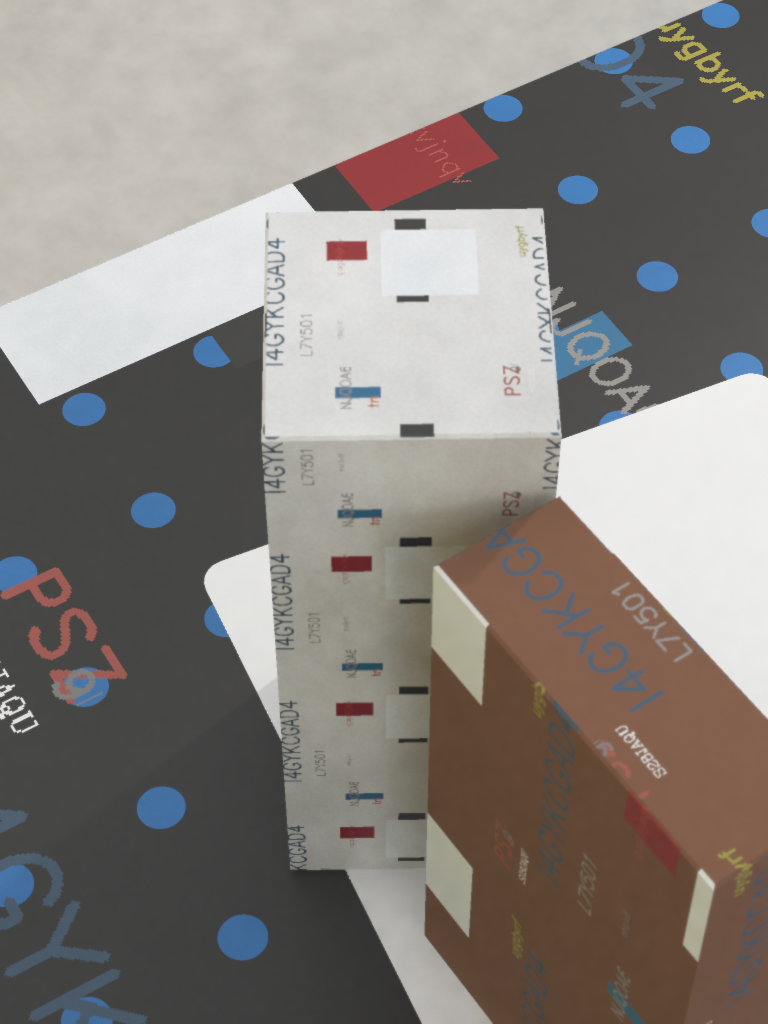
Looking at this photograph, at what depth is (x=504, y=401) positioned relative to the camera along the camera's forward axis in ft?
1.793

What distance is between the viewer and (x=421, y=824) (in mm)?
678

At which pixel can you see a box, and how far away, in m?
(389, 486), 0.554 m

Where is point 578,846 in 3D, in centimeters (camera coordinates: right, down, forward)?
(4.4, 7.6, 54.7)

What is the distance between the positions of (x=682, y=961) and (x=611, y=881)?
25 millimetres

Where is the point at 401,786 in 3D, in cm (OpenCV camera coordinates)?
(0.5, 7.6, 66.1)

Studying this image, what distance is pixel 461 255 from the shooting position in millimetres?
574

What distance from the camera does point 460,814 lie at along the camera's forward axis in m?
0.607

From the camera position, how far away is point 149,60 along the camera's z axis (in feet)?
6.583

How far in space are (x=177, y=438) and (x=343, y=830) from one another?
174 millimetres

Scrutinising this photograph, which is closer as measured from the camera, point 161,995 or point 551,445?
point 551,445

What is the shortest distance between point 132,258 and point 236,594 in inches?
5.97

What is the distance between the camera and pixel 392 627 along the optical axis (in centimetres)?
60.0

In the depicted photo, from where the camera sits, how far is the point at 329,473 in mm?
550

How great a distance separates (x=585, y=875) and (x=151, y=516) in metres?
0.269

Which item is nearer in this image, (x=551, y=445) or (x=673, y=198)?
(x=551, y=445)

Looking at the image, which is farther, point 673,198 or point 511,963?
point 673,198

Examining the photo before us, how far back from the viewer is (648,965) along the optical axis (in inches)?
21.43
